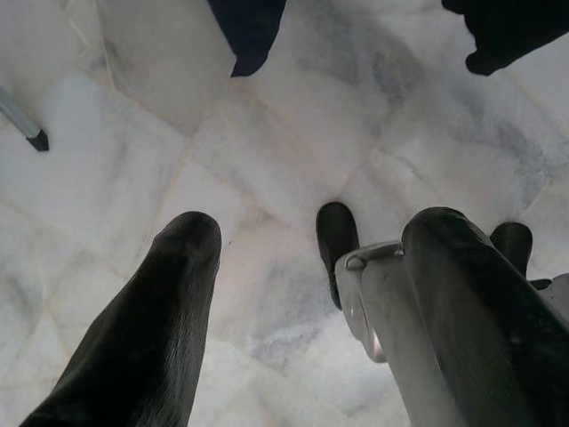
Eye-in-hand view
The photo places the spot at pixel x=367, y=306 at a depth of 30.4cm.
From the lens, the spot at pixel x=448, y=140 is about 61.3cm away.
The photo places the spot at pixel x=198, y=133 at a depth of 63.2cm.
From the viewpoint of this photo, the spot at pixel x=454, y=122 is 60.9cm away.
